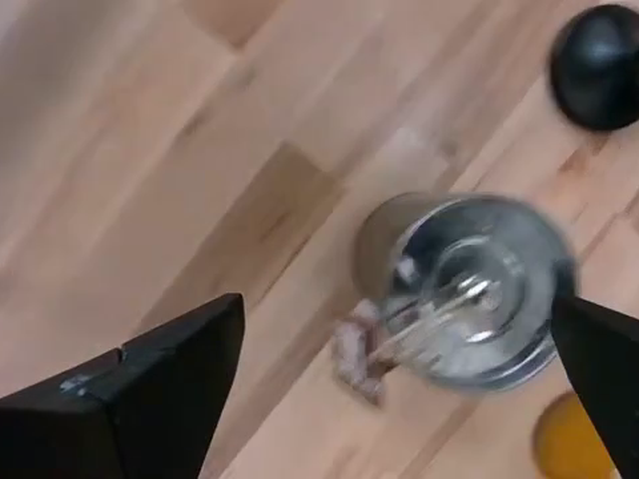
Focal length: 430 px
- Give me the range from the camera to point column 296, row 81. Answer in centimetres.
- It's roughly 23.2 cm from the lens.
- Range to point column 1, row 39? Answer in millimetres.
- Around 225 mm.
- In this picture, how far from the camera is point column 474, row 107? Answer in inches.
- Its depth is about 9.4 in.
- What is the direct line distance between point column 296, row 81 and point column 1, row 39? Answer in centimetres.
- Roughly 14.4 cm in a straight line.
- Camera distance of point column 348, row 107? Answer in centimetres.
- Point column 348, row 107 sits about 23.5 cm away.
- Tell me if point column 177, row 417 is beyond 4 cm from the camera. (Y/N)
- Y
